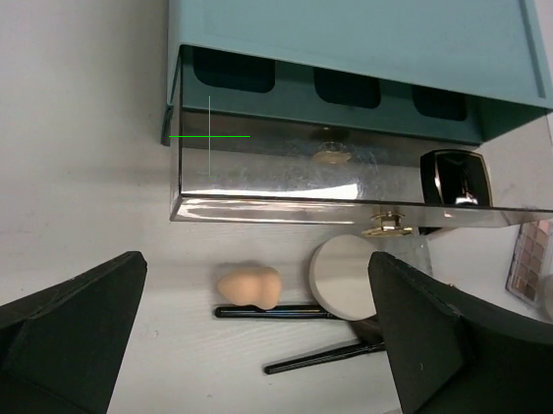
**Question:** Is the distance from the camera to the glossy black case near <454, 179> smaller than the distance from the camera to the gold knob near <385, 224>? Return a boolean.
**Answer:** False

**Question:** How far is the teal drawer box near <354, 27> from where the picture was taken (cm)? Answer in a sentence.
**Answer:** The estimated depth of the teal drawer box near <354, 27> from the camera is 28 cm.

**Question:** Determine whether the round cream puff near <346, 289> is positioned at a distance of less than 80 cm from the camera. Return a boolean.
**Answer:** True

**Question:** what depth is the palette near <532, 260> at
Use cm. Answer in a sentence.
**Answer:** The palette near <532, 260> is at a depth of 50 cm.

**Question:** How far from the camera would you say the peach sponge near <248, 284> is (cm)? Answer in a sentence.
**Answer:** From the lens, the peach sponge near <248, 284> is about 34 cm away.

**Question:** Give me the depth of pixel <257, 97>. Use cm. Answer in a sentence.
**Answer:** As far as I can tell, pixel <257, 97> is 33 cm from the camera.

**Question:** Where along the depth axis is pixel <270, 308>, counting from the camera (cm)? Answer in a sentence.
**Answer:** The depth of pixel <270, 308> is 35 cm.

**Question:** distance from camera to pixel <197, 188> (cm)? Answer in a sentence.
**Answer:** The estimated depth of pixel <197, 188> from the camera is 38 cm.

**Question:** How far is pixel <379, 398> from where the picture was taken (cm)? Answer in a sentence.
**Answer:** From the lens, pixel <379, 398> is about 39 cm away.

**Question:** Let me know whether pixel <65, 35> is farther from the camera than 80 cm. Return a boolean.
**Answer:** False

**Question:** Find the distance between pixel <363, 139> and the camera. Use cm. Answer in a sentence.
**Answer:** The range from the camera to pixel <363, 139> is 40 cm.

